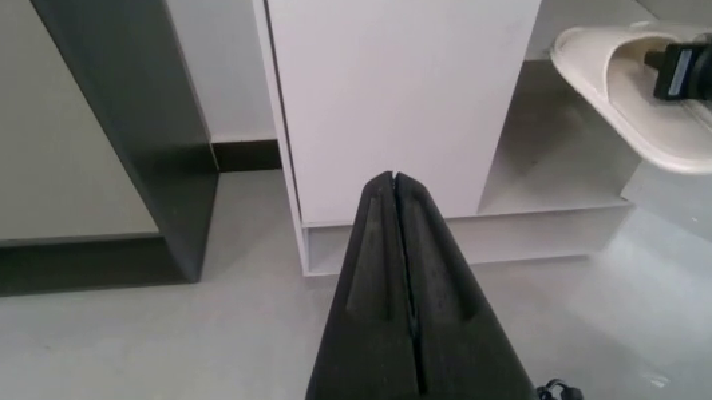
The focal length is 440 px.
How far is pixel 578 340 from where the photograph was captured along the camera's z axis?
0.642 meters

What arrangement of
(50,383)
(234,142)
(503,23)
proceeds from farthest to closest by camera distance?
(234,142)
(50,383)
(503,23)

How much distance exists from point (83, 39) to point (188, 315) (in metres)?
0.412

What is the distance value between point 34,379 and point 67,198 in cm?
27.9

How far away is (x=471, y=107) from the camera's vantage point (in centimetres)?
47.1

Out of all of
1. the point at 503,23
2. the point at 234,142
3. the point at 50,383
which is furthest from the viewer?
the point at 234,142

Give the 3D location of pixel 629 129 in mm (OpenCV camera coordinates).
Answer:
(223, -58, 353)

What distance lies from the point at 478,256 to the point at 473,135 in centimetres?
26.7

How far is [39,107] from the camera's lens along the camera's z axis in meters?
0.440

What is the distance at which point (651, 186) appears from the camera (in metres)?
0.584

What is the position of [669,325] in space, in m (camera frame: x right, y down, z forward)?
(0.479, 0.192, 0.653)

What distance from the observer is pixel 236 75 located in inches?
28.88

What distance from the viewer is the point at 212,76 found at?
0.730 meters

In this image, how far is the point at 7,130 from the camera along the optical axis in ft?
1.495

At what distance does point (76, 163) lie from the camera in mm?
497

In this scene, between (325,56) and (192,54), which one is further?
(192,54)

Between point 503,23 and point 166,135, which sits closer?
point 503,23

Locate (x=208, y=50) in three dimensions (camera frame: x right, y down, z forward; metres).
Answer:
(-0.235, -0.238, 0.697)

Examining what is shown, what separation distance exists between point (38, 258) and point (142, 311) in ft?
0.646

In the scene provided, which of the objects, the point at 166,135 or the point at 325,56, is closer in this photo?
the point at 325,56

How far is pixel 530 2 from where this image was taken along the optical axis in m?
0.387

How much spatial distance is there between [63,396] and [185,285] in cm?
21.3

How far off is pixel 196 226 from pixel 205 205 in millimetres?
65
